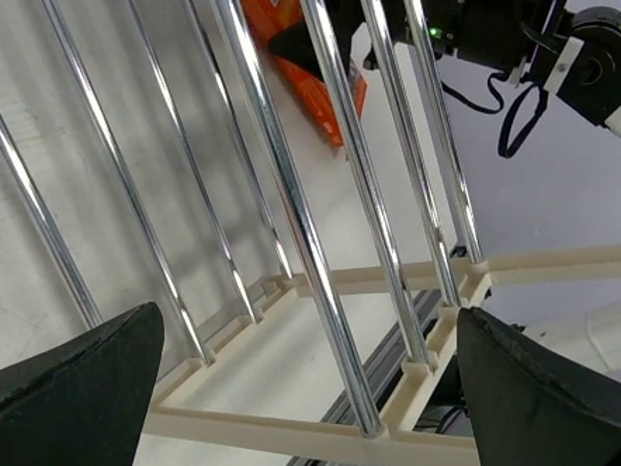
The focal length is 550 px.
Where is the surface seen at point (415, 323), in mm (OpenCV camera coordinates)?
(52, 45, 272)

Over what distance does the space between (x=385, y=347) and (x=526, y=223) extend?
0.383 meters

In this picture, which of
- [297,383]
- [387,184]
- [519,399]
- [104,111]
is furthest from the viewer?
[387,184]

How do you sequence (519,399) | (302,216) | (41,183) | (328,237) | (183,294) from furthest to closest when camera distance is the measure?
1. (328,237)
2. (183,294)
3. (41,183)
4. (302,216)
5. (519,399)

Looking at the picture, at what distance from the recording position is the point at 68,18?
0.352m

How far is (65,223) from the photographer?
33.5 centimetres

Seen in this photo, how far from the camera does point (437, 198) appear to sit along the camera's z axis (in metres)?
0.799

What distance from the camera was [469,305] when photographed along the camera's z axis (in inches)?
12.87

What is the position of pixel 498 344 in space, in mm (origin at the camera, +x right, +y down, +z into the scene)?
(39, 23, 113)

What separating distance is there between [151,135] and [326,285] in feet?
0.758

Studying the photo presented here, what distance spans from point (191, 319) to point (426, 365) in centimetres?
16.9

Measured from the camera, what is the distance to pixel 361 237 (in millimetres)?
616

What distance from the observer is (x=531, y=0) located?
39.2 cm

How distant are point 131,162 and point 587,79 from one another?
329 millimetres

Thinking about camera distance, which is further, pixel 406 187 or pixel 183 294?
pixel 406 187

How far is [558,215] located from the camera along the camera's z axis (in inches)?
32.98

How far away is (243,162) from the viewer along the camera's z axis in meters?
0.458

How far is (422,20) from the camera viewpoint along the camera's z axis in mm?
321

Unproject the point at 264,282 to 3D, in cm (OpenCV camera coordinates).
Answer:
(-3.9, 4.3, 47.3)

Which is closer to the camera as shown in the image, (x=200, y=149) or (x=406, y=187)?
(x=200, y=149)

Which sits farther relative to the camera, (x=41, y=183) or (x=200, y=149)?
(x=200, y=149)

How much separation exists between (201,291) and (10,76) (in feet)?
0.611

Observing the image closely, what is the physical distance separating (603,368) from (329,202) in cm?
32.0
